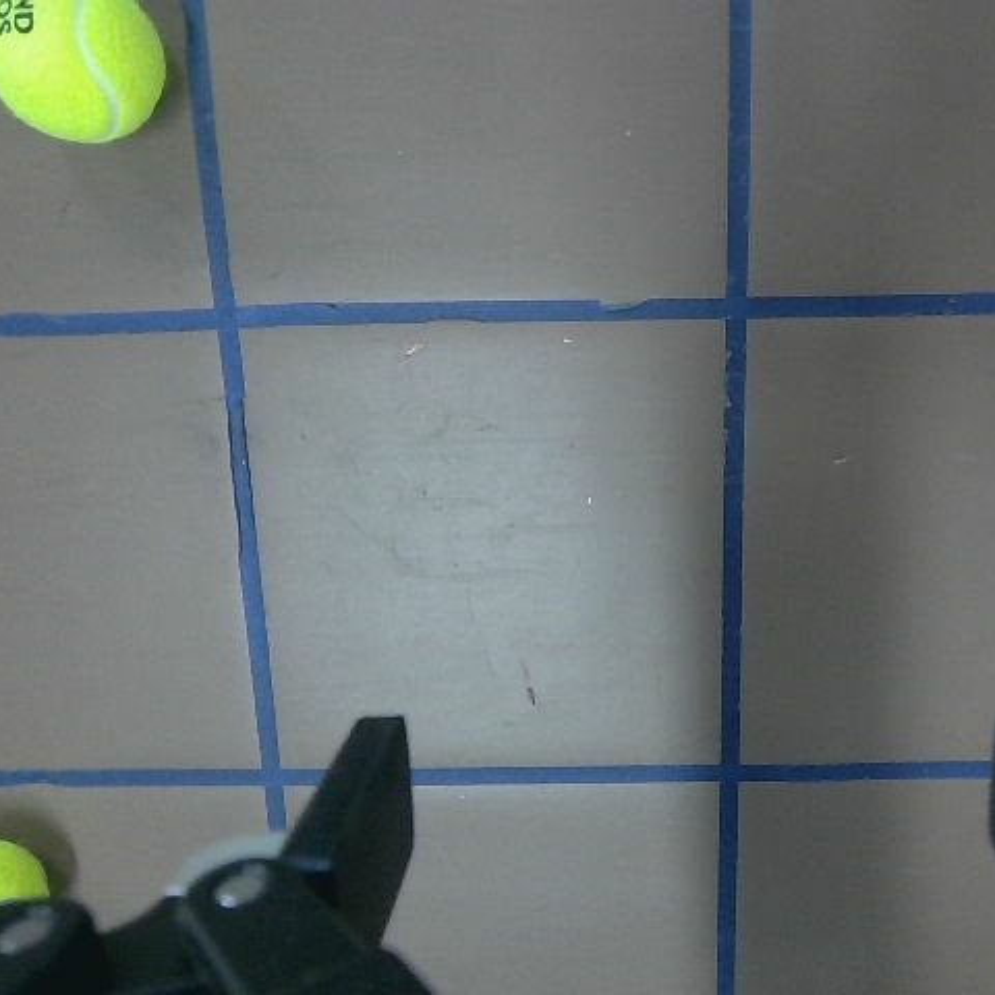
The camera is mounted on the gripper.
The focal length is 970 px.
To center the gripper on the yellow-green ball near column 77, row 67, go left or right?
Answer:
Left, as far as I can tell.
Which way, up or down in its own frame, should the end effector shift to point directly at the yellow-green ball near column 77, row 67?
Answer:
You'd move up.
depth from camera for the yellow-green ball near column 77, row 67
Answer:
Approximately 0.378 meters.
